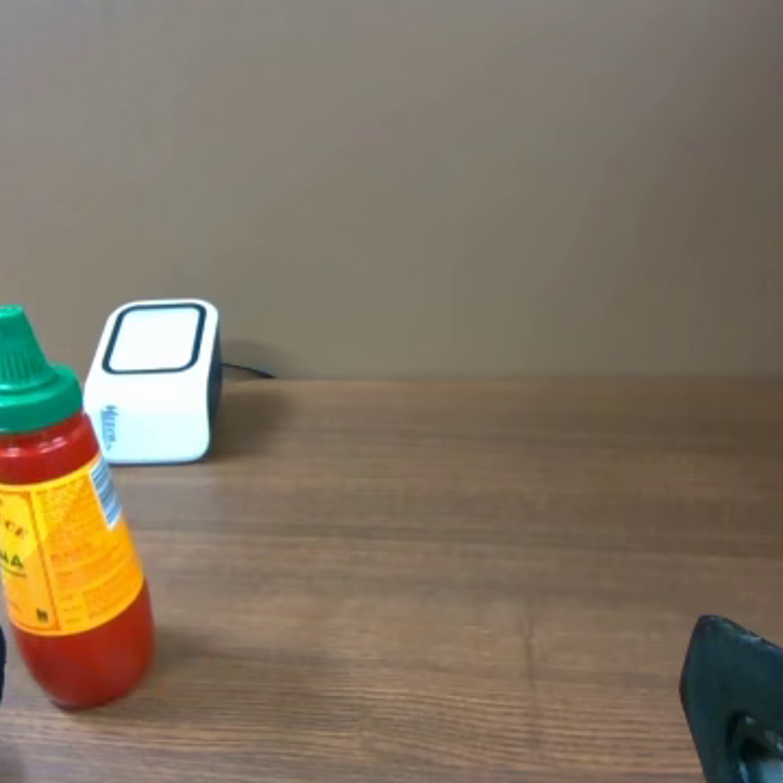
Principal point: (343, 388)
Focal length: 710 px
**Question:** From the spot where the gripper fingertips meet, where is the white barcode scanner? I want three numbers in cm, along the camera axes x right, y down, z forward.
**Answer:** [-13.7, -4.8, 42.0]

